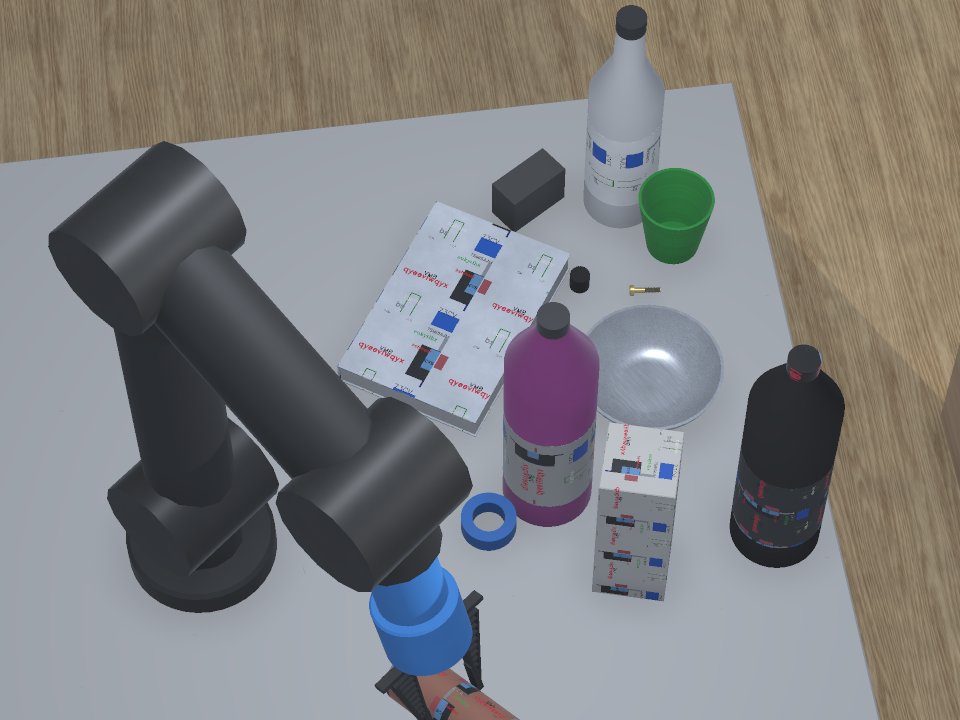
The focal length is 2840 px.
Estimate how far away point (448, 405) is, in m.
2.82
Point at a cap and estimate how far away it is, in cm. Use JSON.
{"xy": [579, 279], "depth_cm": 290.9}
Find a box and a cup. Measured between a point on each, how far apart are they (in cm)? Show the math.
Box: at (636, 510), depth ≈ 259.3 cm
Cup: at (675, 213), depth ≈ 295.8 cm
Offset in the image plane ≈ 29.6 cm
Depth offset = 295.8 - 259.3 = 36.5 cm
Distance = sqrt(offset in the image plane^2 + depth offset^2) = sqrt(29.6^2 + 36.5^2) = 47.0 cm
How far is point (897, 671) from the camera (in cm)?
357.4
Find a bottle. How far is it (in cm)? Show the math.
Position in the image: (786, 460)
Opposite edges: (741, 446), (833, 465)
Apparent span = sqrt((833 - 741)^2 + (465 - 446)^2) = 94 px
Actual span ≈ 8.6 cm
Depth = focal length * actual span / apparent span = 2840 * 8.6 / 94 = 259.8 cm
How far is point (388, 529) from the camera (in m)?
2.27
